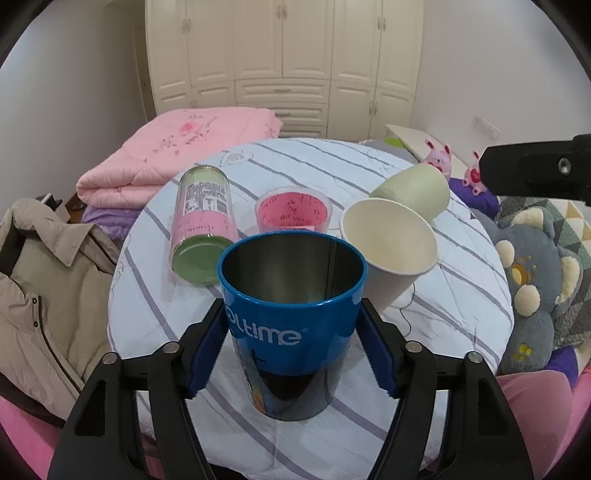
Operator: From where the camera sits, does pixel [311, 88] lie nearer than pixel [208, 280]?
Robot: no
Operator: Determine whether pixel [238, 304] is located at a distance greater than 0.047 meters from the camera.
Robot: yes
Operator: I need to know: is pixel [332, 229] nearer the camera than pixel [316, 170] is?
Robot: yes
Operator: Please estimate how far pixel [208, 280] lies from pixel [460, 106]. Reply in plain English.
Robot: The segment joining pixel [208, 280] and pixel [460, 106] has a length of 1.740 meters.
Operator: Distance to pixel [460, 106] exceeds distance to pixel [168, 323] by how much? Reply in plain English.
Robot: Behind pixel [168, 323], at a greater camera distance, sits pixel [460, 106], by 0.827 meters.
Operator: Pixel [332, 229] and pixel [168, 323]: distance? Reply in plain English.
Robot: Pixel [332, 229] and pixel [168, 323] are 0.202 meters apart.
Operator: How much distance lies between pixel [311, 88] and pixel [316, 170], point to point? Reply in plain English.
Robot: The real-world distance between pixel [311, 88] and pixel [316, 170] is approximately 1.669 meters.
